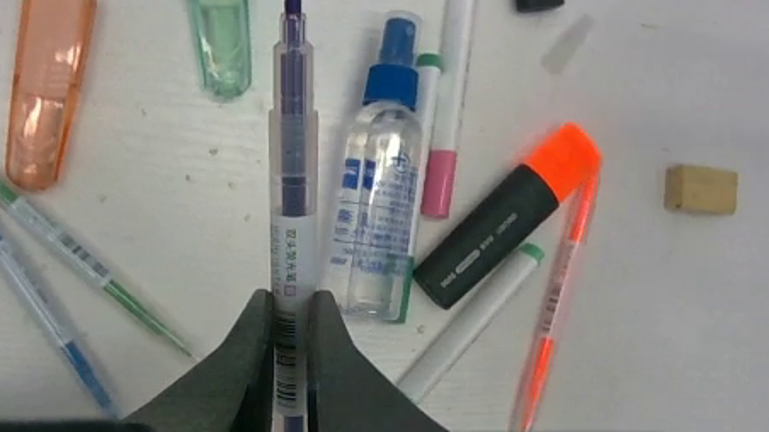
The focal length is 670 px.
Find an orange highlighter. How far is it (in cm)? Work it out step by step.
Location: (60, 5)
Edges: (15, 78), (80, 88)
Size in the image = √((80 - 15)² + (88 - 78)²) = 66 px
Real size ≈ 2.5 cm
Depth = focal length · real size / size in the image = 670 · 2.5 / 66 = 25.4 cm
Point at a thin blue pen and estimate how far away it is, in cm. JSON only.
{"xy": [293, 121], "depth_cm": 13.4}
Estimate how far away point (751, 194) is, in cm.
34.6
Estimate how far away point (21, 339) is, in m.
0.266
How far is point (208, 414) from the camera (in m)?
0.084
